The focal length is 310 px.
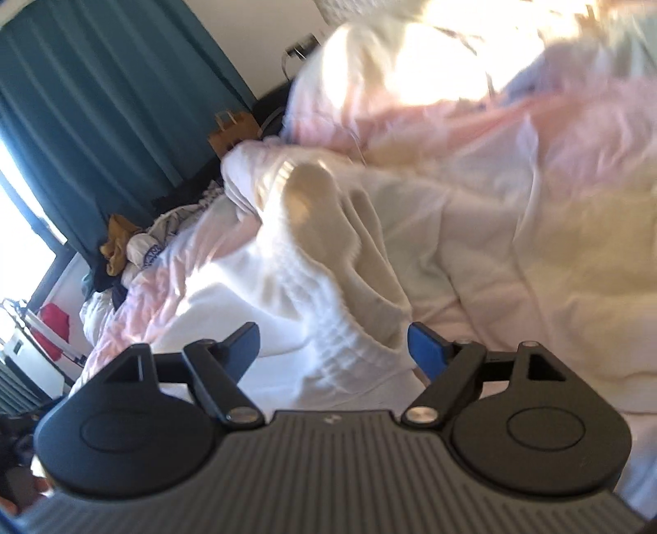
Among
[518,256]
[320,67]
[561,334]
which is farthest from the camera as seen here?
[320,67]

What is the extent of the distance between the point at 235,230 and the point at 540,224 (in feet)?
1.750

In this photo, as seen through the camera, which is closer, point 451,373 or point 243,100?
point 451,373

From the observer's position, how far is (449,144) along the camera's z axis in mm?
374

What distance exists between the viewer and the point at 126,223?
123.3 cm

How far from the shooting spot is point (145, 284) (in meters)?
0.634

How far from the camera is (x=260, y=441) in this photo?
0.049 m

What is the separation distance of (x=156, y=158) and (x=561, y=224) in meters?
1.825

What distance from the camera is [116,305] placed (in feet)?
3.393

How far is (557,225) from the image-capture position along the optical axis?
201 millimetres

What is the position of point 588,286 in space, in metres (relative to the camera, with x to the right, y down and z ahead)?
(0.180, 0.023, 0.161)

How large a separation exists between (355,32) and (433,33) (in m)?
0.145

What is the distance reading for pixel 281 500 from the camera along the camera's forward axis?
3.6cm

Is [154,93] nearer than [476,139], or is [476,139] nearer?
[476,139]

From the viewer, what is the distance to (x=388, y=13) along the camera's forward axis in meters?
0.412

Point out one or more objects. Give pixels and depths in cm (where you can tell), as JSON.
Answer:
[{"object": "cream garment", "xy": [337, 304]}, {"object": "brown paper bag", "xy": [230, 132], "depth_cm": 147.5}]

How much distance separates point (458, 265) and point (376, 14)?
0.482m

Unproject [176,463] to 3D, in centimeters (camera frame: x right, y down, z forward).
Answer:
(-2.7, 3.7, 3.9)
